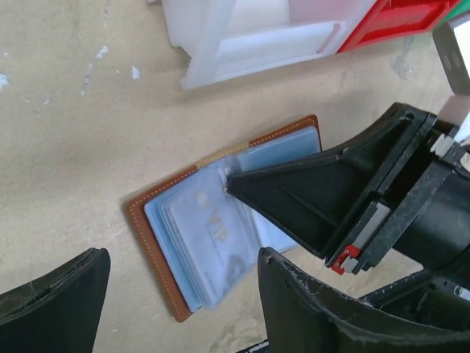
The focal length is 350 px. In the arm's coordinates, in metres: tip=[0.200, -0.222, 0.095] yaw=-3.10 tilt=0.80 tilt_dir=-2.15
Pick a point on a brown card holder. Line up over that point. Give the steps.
Brown card holder: at (133, 205)
Where the gripper would land: (118, 212)
Offset right in the image ≈ 0.009 m
Offset up in the image ≈ 0.004 m
Image right, in the arm's axes = (cos(yaw), sin(yaw)) = (cos(-3.10), sin(-3.10)) = (-0.999, -0.042)
Image up, in the arm's axes = (-sin(yaw), cos(yaw)) = (0.042, -0.999)
Move = offset right × image right + offset up × image up = 0.009 × (-0.999, -0.042) + 0.004 × (0.042, -0.999) = (-0.009, -0.004) m
Target = tip + move = (0.200, -0.222) + (-0.009, -0.004) = (0.191, -0.226) m
Length of the move = √((-0.009)² + (-0.004)²) = 0.010 m
Lined up before moving (within 0.02 m)? 0.010 < 0.02, so yes
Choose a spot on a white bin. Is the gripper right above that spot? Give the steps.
White bin: at (241, 36)
Where the gripper would land: (118, 212)
Offset right in the image ≈ 0.055 m
Offset up in the image ≈ 0.101 m
Image right, in the arm's axes = (cos(yaw), sin(yaw)) = (cos(-3.10), sin(-3.10)) = (-0.999, -0.042)
Image up, in the arm's axes = (-sin(yaw), cos(yaw)) = (0.042, -0.999)
Move = offset right × image right + offset up × image up = 0.055 × (-0.999, -0.042) + 0.101 × (0.042, -0.999) = (-0.051, -0.103) m
Target = tip + move = (0.200, -0.222) + (-0.051, -0.103) = (0.149, -0.325) m
Length of the move = √((-0.051)² + (-0.103)²) = 0.115 m
Lined up (within 0.02 m)? 0.115 ≥ 0.02, so no
